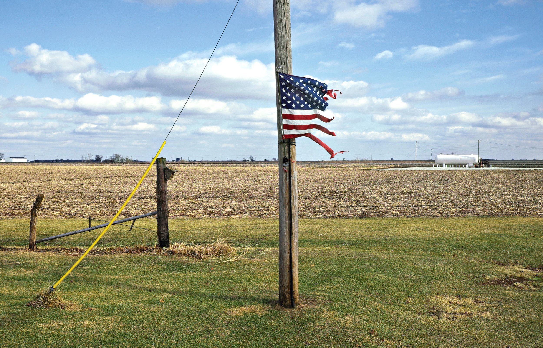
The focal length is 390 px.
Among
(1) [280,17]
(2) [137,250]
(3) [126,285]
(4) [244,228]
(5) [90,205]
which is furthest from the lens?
(5) [90,205]

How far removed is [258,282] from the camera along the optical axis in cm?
779

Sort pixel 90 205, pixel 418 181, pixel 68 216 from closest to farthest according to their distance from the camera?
1. pixel 68 216
2. pixel 90 205
3. pixel 418 181

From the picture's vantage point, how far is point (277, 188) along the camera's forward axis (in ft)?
108

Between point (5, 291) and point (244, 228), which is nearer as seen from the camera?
point (5, 291)

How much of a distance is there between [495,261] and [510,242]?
257cm

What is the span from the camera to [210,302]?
657 centimetres

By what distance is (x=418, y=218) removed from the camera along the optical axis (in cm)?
1706

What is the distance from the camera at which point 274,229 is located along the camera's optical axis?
14383mm

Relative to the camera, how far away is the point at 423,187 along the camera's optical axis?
33.0 m

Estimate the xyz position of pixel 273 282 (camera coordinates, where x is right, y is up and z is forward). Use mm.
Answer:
(32, -2143, 7750)

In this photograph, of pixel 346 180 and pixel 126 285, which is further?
pixel 346 180

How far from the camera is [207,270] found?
877 centimetres

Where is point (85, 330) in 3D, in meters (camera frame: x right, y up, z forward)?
(-2.59, -2.17, 5.48)

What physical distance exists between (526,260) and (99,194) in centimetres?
2770

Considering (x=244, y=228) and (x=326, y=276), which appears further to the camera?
(x=244, y=228)

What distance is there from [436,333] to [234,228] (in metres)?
9.91

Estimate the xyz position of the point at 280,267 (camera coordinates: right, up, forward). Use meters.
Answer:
(0.14, -1.52, 6.41)

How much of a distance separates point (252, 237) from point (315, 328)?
734cm

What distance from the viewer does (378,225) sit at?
15.2 metres

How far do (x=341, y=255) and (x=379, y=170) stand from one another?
209 feet

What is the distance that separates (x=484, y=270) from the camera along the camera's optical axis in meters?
8.70

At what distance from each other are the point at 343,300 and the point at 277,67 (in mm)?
4013
